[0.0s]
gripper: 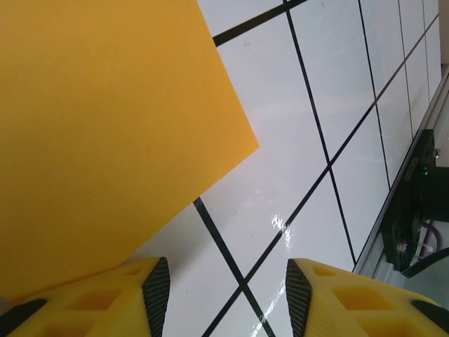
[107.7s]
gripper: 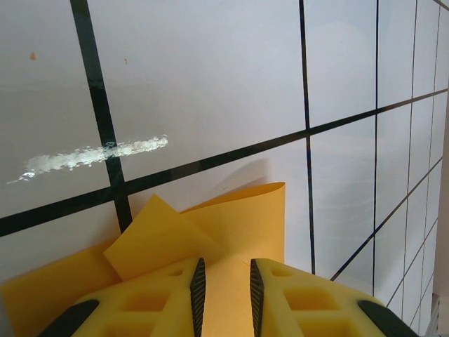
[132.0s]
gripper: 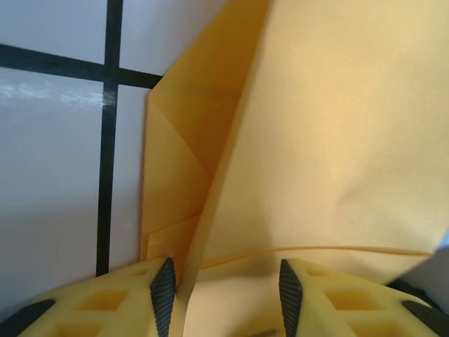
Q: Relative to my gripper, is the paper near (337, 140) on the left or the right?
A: Right
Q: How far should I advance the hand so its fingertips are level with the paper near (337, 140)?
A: 0.017 m
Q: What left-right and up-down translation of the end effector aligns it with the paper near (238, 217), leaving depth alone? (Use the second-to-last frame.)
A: 0.005 m to the right and 0.008 m up
